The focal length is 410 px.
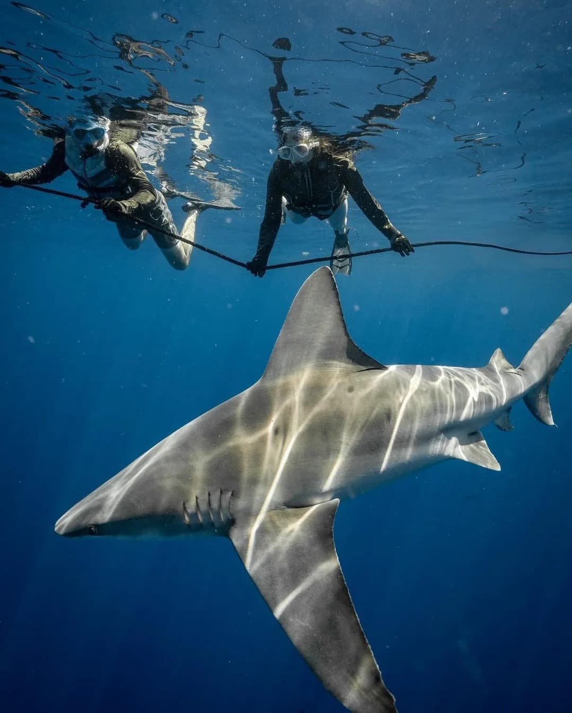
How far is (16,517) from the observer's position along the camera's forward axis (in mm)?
25953

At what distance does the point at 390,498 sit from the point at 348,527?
5073mm

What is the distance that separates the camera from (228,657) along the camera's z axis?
61.9 feet

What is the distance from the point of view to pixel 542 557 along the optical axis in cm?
2433

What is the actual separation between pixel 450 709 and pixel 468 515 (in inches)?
493

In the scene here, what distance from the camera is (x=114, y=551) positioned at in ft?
79.8

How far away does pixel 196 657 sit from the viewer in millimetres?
18516

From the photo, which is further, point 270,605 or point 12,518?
point 12,518

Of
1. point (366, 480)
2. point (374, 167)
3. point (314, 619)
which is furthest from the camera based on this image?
point (374, 167)

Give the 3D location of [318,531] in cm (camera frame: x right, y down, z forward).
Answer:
(24, 126, 294)

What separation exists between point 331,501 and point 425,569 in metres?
24.6

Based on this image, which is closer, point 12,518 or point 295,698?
point 295,698

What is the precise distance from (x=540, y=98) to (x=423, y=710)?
22.2m

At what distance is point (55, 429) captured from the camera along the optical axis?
42.8m

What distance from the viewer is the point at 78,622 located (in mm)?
20016

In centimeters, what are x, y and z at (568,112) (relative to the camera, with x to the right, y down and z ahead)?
(799, -690, 1156)

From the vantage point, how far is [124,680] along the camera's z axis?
17812 millimetres

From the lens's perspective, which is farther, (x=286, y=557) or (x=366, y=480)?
(x=366, y=480)

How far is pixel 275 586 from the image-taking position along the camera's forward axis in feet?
8.54

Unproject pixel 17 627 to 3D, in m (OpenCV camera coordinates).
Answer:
(-12.71, 12.85, 19.34)

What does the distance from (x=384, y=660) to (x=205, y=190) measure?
23.8 metres

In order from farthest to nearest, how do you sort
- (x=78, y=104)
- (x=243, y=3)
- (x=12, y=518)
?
1. (x=12, y=518)
2. (x=78, y=104)
3. (x=243, y=3)

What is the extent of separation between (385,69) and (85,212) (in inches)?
815
